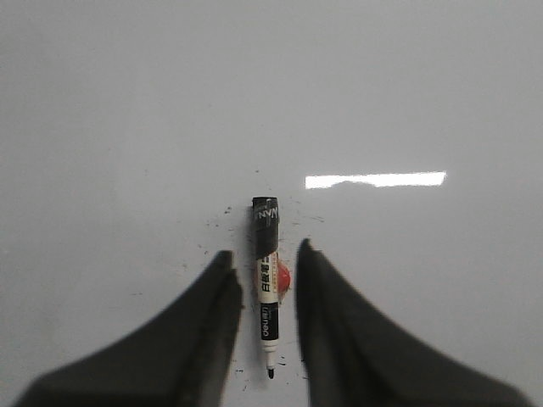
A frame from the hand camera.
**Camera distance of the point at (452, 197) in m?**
The distance from the camera to the point at (452, 197) comes out to 0.357 m.

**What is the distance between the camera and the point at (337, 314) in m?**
In this image, the depth of the point at (337, 314) is roughly 0.085 m.

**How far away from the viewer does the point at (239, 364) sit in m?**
Relative to the camera, the point at (239, 364) sits at a depth of 0.357 m.

